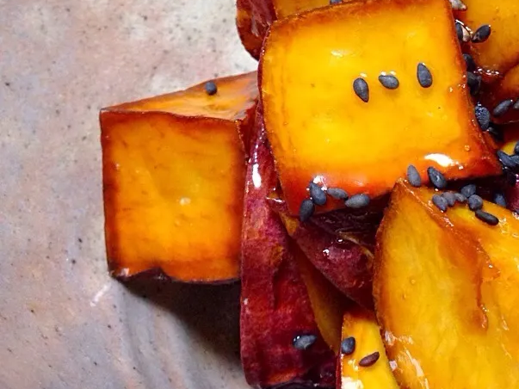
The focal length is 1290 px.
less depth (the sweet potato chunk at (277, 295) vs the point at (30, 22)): the sweet potato chunk at (277, 295)
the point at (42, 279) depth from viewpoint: 7.5 in
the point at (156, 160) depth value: 7.5 in
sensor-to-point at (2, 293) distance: 7.1 in
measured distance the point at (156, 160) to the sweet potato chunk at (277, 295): 1.1 in
